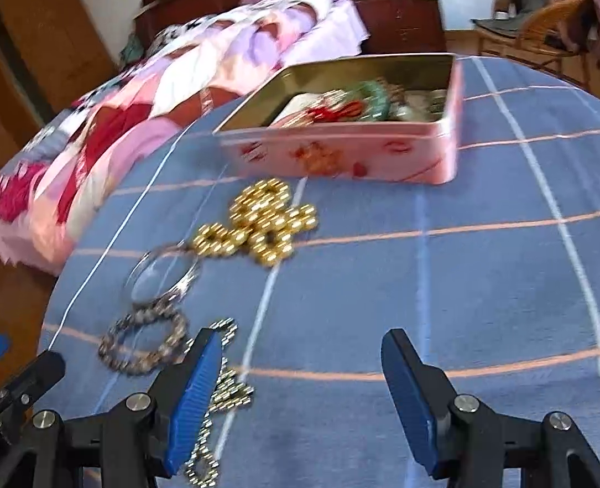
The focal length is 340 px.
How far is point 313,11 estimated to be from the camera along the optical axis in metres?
1.307

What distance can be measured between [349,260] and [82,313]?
0.216 metres

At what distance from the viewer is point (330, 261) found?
0.203 metres

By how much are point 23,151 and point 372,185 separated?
187.3 centimetres

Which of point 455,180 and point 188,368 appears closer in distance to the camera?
point 188,368

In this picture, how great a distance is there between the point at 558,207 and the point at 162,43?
255.0 centimetres

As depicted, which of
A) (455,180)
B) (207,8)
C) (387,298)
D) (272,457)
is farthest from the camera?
(207,8)

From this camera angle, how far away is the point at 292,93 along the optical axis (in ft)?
1.223

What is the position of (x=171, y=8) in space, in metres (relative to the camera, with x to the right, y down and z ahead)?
(-1.046, -1.915, 2.130)

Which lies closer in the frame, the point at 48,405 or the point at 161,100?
the point at 48,405

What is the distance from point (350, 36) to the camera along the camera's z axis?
1.556 m

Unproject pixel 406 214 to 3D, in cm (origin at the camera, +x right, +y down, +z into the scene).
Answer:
(6.8, -1.9, 20.9)

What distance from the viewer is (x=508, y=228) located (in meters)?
0.174

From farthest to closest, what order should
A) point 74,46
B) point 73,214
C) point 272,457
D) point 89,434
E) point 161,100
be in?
point 74,46, point 161,100, point 73,214, point 272,457, point 89,434

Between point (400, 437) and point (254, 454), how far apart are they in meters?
0.066

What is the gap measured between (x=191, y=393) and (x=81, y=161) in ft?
3.072

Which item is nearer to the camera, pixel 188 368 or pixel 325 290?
pixel 188 368

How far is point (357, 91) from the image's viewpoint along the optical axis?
0.937ft

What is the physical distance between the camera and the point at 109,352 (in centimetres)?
20.2

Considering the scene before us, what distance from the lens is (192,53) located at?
0.890m

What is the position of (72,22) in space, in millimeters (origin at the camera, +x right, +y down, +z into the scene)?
(-2271, -2224, 2277)

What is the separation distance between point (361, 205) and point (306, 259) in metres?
0.055

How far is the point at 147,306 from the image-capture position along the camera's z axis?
0.723 feet
